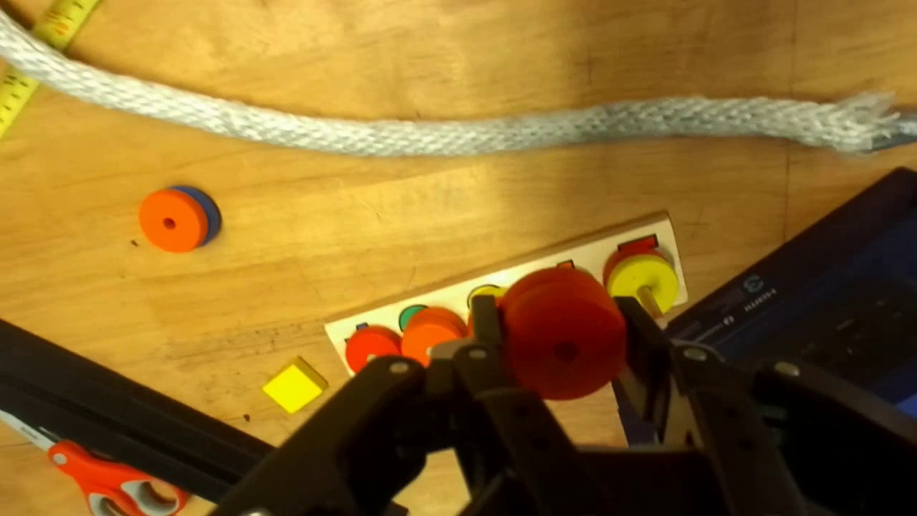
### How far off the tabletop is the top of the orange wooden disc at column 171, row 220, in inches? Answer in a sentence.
Its top is 0.9 inches up.

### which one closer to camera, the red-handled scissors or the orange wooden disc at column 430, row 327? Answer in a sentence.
It's the orange wooden disc.

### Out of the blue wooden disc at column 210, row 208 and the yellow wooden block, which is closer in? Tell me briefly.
The blue wooden disc, it seems.

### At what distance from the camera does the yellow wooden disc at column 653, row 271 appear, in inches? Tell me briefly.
Roughly 11.8 inches.

